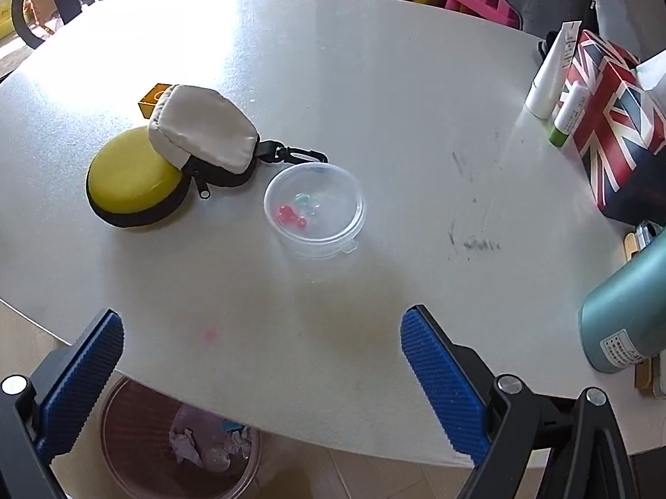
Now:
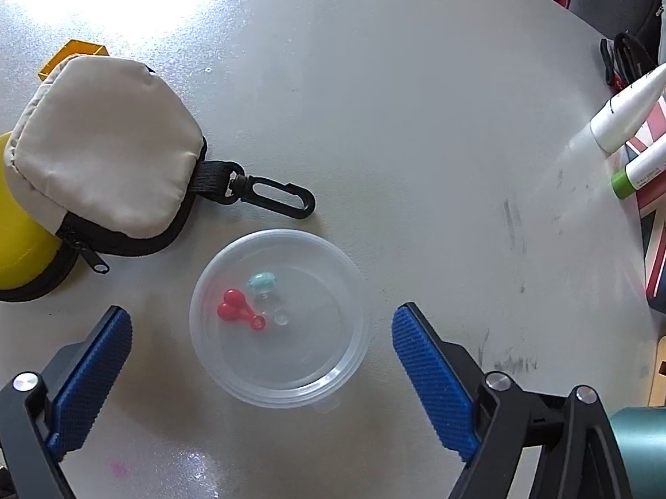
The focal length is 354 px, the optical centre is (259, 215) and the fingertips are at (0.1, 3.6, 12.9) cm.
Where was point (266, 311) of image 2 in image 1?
[305, 212]
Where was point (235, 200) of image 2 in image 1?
[280, 160]
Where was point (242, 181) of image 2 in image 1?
[284, 150]
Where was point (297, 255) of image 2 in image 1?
[320, 177]
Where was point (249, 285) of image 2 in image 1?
[294, 200]
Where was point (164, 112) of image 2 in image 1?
[233, 115]
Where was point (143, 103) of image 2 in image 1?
[222, 110]
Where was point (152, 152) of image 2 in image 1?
[230, 134]
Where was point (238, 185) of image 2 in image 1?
[281, 153]
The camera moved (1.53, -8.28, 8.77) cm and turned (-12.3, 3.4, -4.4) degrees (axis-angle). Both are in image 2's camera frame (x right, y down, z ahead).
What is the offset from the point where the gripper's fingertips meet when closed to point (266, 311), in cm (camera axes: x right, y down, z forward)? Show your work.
Match in image 1: (305, 212)
Lens distortion: small
Corrected for the turn = (305, 212) rotated by (12.3, -3.4, 4.4) degrees = (288, 138)
Shift in y = 138 - 311 = -173 px
Pixels from centre = 138 - 215 = -77 px
Depth = (focal length * move down - pixels from centre * move ahead) / shift = (354 * (-8.28) - (-77) * 8.77) / (-173) = (-2931.12 - (-675.29)) / (-173) = -2255.83 / (-173) = 13.0 cm
Right of the camera = (x - centre x) * depth / focal length = (266 - 259) * 13.0 / 354 = 0.3 cm
Down from the camera = (y - centre y) * depth / focal length = (311 - 215) * 13.0 / 354 = 3.5 cm
From the fingertips = (right, down, depth) - fingertips = (0.3, 3.5, 13.0) - (0.1, 3.6, 12.9) = (0.2, -0.1, 0.1) cm
Between the fingers? yes
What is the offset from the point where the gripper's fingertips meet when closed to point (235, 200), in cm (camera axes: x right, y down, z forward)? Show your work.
Match in image 1: (280, 160)
Lens distortion: small
Corrected for the turn = (280, 160) rotated by (12.3, -3.4, 4.4) degrees = (267, 80)
Shift in y = 80 - 200 = -120 px
Pixels from centre = 80 - 215 = -135 px
Depth = (focal length * move down - pixels from centre * move ahead) / shift = (354 * (-8.28) - (-135) * 8.77) / (-120) = (-2931.12 - (-1183.95)) / (-120) = -1747.17 / (-120) = 14.6 cm
Right of the camera = (x - centre x) * depth / focal length = (235 - 259) * 14.6 / 354 = -1.0 cm
Down from the camera = (y - centre y) * depth / focal length = (200 - 215) * 14.6 / 354 = -0.6 cm
From the fingertips = (right, down, depth) - fingertips = (-1.0, -0.6, 14.6) - (0.1, 3.6, 12.9) = (-1.1, -4.2, 1.7) cm
Between the fingers? no
